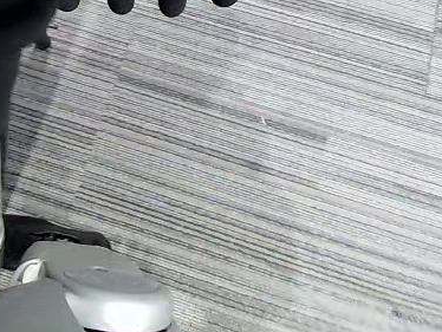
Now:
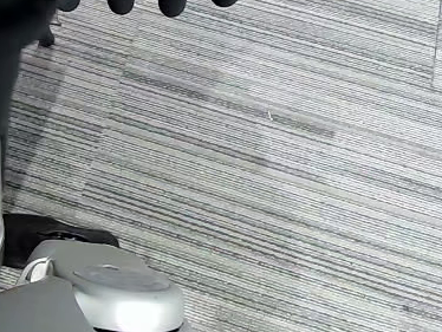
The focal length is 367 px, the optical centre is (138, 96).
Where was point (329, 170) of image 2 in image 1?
[321, 175]
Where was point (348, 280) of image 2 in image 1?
[338, 285]
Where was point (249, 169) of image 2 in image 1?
[242, 173]
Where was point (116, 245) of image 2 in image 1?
[108, 246]
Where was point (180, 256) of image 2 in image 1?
[171, 259]
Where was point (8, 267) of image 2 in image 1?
[3, 268]
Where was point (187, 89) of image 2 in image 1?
[181, 93]
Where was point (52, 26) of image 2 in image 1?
[49, 29]
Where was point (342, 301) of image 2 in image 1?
[332, 306]
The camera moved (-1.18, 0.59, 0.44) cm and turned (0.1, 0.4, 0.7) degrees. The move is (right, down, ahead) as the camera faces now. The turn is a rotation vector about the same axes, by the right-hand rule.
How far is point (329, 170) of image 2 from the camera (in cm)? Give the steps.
In image 1: (321, 175)
Lens distortion: small
Without the rotation = (321, 175) rotated by (-0.1, -0.4, -0.7) degrees = (319, 173)
Disparity in x = 319 - 329 = -10 px
Pixels from centre = 319 - 138 = 181 px
Depth = (focal length × move right - pixels from centre × move ahead) / disparity = (367 × (-1.18) - 181 × 0.44) / (-10) = (-433.06 - 79.64) / (-10) = -512.7 / (-10) = 51.3 cm
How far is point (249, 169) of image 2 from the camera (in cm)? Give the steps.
In image 1: (242, 173)
Lens distortion: small
Without the rotation = (242, 173) rotated by (-0.1, -0.4, -0.7) degrees = (240, 172)
Disparity in x = 240 - 249 = -9 px, too small to triangulate
Depth by eye ≈ 52.9 cm
